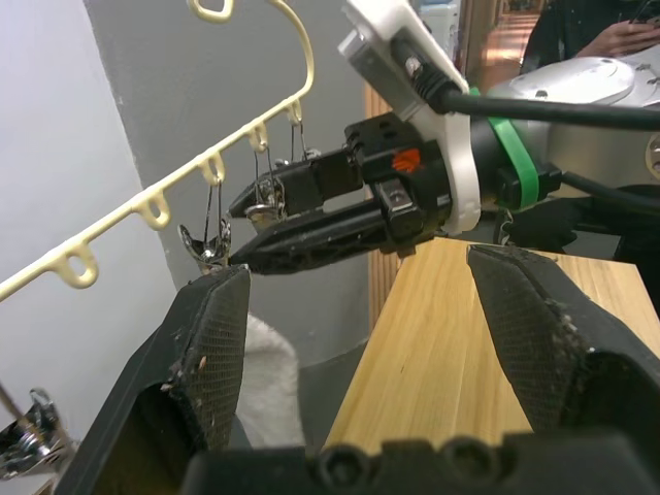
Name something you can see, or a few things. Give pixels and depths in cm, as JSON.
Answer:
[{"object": "person", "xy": [598, 31], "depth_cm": 92.3}]

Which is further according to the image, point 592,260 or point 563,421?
point 592,260

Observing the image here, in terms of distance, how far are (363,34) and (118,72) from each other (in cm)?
87.9

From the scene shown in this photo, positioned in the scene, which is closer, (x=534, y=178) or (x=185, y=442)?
(x=185, y=442)

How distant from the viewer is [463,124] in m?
0.162

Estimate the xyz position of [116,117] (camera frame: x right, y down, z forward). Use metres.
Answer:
(-0.475, -0.272, 0.870)

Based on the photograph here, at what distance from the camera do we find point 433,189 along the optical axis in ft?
0.568

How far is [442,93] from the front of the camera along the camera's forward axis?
0.128m

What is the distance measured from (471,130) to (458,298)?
1.150ft

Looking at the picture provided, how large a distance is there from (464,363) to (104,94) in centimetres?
86.4

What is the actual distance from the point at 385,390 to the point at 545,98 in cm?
29.0

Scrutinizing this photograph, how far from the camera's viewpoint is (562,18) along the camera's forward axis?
3.059ft

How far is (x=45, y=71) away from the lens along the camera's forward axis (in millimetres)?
729

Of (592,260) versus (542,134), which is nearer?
(542,134)

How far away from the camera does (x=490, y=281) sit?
0.318ft

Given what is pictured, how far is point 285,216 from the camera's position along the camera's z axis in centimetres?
21.3

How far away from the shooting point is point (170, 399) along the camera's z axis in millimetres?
63

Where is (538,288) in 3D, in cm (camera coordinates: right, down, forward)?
(3.7, 0.8, 7.5)
